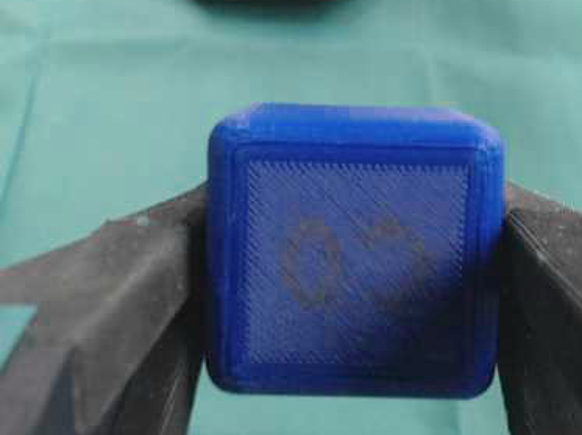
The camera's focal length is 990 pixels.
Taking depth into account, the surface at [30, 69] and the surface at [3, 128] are 0.050 metres apart.
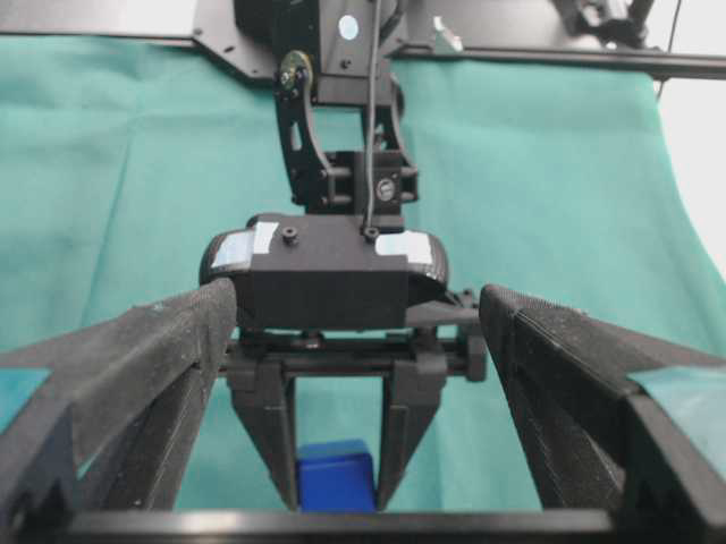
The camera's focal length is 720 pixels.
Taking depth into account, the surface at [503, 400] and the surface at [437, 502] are 0.085 metres apart.
